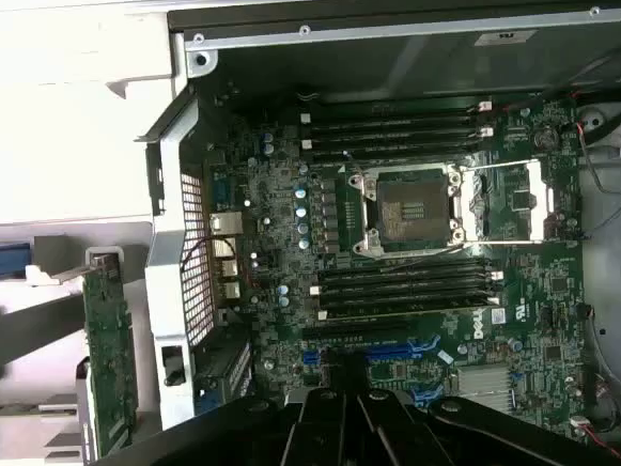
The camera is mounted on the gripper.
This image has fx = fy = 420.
I want to know how far the open processor socket near (410, 208) is from the camera.
Answer: Roughly 0.347m.
I want to know how far pixel (283, 183) is from the motherboard near (266, 226).
Answer: Roughly 0.038m.
how far between the open processor socket near (410, 208) and pixel (53, 130)
Answer: I get 0.315m.
What's the as-the-crow-flies distance from pixel (417, 312) to pixel (339, 130)?
Answer: Around 0.163m, point to point.
What's the z-distance of the motherboard near (266, 226) from the camera?
Answer: Looks like 0.349m.
I need the actual distance from pixel (543, 79) to pixel (78, 46), not the on-screen one.
Answer: They're about 0.312m apart.
0.3m — is pixel (158, 208) closer than that to the camera? Write 1 for yes and 0 for no.
Answer: 1
